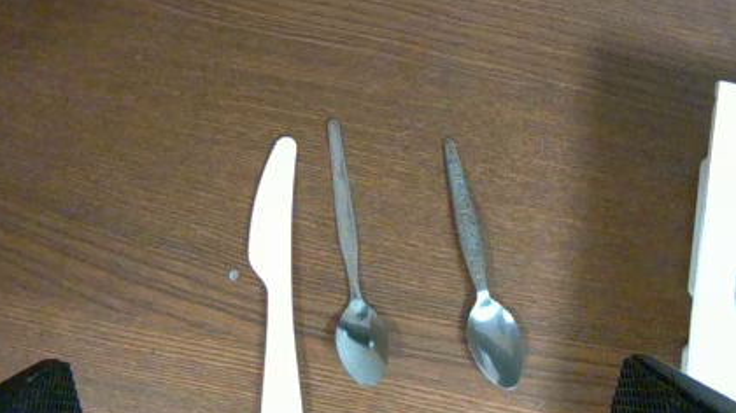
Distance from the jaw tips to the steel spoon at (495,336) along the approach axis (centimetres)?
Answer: 16.2 cm.
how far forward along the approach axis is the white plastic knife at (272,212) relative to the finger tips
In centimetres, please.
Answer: 19.9 cm.
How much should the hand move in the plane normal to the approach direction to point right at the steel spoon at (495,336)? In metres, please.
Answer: Right by 0.076 m and down by 0.128 m.
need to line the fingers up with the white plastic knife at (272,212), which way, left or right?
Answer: Left.
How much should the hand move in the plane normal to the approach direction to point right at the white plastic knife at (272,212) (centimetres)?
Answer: Left by 4.2 cm and down by 7.5 cm.
